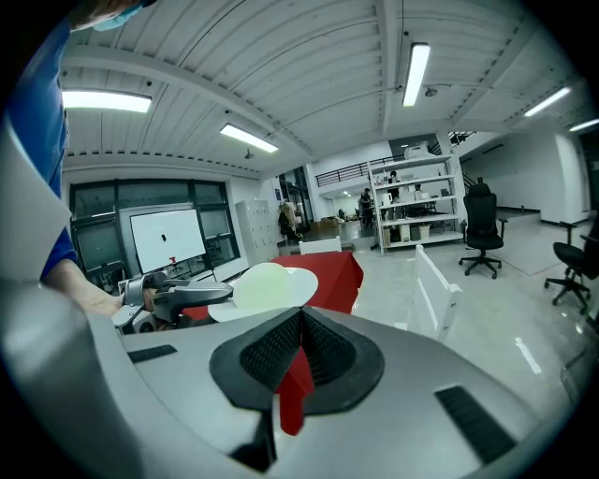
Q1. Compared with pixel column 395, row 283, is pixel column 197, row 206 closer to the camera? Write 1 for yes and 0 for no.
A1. 0

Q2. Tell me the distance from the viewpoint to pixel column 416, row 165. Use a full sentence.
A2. Pixel column 416, row 165 sits 2.10 metres from the camera.

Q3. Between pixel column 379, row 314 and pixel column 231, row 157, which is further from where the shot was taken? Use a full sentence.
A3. Of pixel column 231, row 157 and pixel column 379, row 314, the one sitting further away is pixel column 231, row 157.

